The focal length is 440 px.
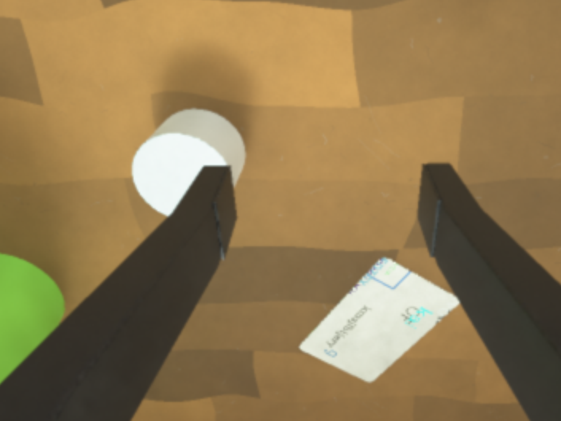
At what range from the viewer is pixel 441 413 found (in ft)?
0.98

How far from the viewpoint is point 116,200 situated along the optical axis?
23.4cm

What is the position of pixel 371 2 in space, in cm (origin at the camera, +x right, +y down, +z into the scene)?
(3.6, -8.3, 16.3)

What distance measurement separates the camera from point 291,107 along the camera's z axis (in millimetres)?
192

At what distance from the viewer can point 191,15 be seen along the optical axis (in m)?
0.18

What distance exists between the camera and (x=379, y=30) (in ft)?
0.55

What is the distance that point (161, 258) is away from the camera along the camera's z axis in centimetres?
10.5

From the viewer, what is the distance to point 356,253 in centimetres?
23.3

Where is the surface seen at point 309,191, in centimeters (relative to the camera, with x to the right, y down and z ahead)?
(1.5, -1.0, 21.6)

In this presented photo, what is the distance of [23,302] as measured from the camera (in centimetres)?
24.9
